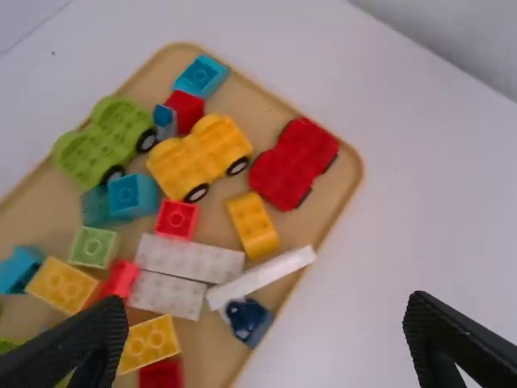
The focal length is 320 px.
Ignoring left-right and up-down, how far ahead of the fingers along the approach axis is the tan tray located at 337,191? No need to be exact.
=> 23cm
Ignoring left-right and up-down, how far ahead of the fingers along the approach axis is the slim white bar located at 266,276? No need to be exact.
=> 14cm
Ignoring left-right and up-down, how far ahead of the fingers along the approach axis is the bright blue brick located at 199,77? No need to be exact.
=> 29cm
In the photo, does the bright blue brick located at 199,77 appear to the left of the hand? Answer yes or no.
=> Yes
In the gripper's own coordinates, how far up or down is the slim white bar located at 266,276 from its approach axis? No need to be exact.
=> Down by 10cm
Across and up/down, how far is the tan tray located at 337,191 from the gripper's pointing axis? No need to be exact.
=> Right by 7cm, down by 7cm
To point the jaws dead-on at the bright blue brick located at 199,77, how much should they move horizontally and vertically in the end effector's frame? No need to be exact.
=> Left by 7cm, up by 4cm
